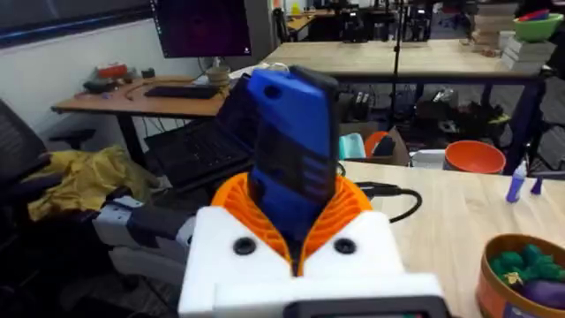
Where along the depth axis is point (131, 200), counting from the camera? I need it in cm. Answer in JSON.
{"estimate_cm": 47.5}
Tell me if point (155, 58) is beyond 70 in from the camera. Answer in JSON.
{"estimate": true}
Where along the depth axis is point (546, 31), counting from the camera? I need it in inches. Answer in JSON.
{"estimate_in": 75.4}
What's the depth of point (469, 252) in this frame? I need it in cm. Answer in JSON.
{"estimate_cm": 61.2}
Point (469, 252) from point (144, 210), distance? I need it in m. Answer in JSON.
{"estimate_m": 0.579}
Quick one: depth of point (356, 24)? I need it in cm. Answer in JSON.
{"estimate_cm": 272.4}
